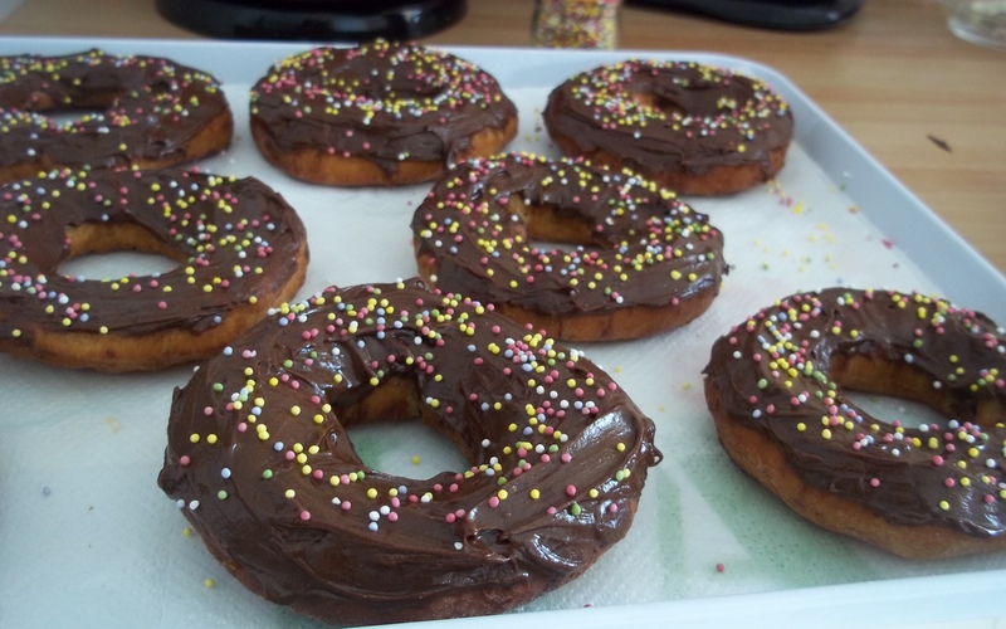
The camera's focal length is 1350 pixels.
the spot at pixel (x=887, y=482) vs the ring shaped pastry at (x=584, y=277), which is further away
Use a full sentence. -> Comparing how far the spot at pixel (x=887, y=482) and the ring shaped pastry at (x=584, y=277) are from the camera, the farther is the ring shaped pastry at (x=584, y=277).
Let me know whether the spot at pixel (x=477, y=203) is farther from the camera than 60 centimetres. -> no
Please determine how far apart the ring shaped pastry at (x=584, y=277) and the spot at pixel (x=234, y=413) are. Use a full sentence. -> The ring shaped pastry at (x=584, y=277) and the spot at pixel (x=234, y=413) are 10.1 centimetres apart.
How far does the spot at pixel (x=887, y=482) sit from the spot at pixel (x=477, y=203)? Use a full sentence. -> Measured point to point, the spot at pixel (x=477, y=203) and the spot at pixel (x=887, y=482) are 13.5 centimetres apart.
Tell me if the spot at pixel (x=234, y=413) is beyond 67 centimetres from the camera. -> no
Checking: how far is the spot at pixel (x=823, y=521) from my camera right now? Use a full sentence. -> The spot at pixel (x=823, y=521) appears at a camera distance of 29.0 centimetres.
